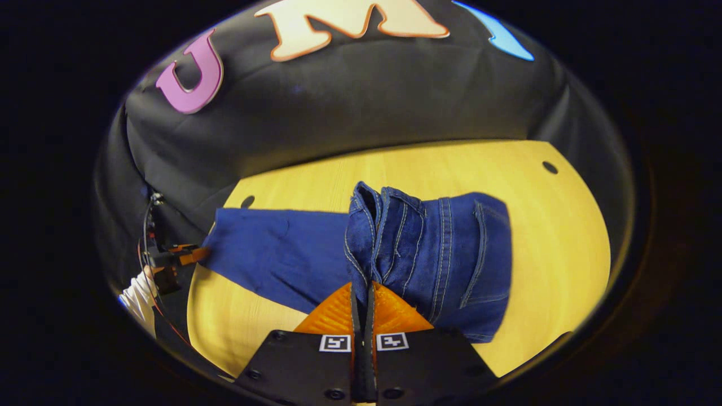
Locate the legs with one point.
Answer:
(271, 254)

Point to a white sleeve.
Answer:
[138, 299]

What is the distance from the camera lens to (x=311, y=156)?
1.231 ft

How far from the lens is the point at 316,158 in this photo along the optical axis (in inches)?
15.03

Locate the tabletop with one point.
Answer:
(550, 167)

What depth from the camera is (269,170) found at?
40.7 centimetres
